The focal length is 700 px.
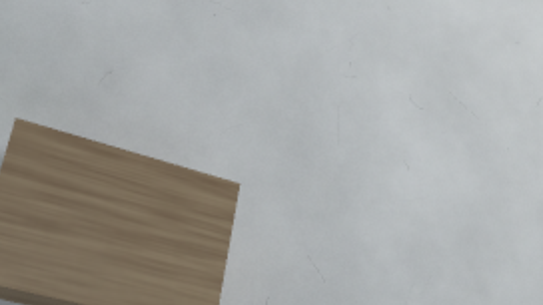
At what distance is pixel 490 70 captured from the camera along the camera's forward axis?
0.345 meters

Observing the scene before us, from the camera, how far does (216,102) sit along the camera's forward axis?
27.9cm

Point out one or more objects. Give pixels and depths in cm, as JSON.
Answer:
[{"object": "block", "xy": [104, 234], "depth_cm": 21.0}]

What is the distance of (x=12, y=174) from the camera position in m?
0.204

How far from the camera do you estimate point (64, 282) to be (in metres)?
0.201

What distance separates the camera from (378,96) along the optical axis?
313 mm

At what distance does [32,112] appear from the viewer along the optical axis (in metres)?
0.246

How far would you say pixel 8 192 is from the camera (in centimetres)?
20.2

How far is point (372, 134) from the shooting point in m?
0.306
